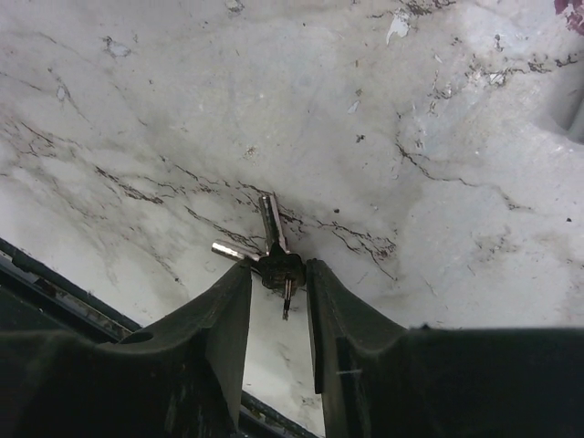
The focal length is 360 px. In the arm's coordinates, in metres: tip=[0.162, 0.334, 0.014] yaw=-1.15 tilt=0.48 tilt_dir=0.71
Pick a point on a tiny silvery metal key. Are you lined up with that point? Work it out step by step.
Tiny silvery metal key: at (280, 268)
Spot straight below the gripper: (280, 268)
Gap right in the image ≈ 0.001 m
Gap up in the image ≈ 0.002 m
Image right, in the arm's axes = (cos(yaw), sin(yaw)) = (cos(-1.15), sin(-1.15)) = (0.408, -0.913)
Image up, in the arm's axes = (-sin(yaw), cos(yaw)) = (0.913, 0.408)
Move = gap right * image right + gap up * image up = 0.001 * (0.408, -0.913) + 0.002 * (0.913, 0.408) = (0.002, 0.000) m
Goal = tip + move = (0.162, 0.334) + (0.002, 0.000) = (0.164, 0.334) m
Length of the move = sqrt(0.002^2 + 0.000^2) = 0.002 m
Lined up (within 0.02 m)? 0.002 < 0.02, so yes
